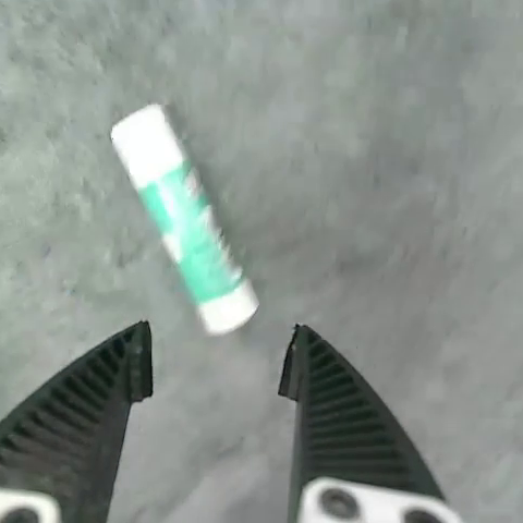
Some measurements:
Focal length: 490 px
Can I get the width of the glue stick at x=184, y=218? about 0.8 in
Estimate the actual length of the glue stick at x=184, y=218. about 3.4 in
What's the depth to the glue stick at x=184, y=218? about 6.9 in
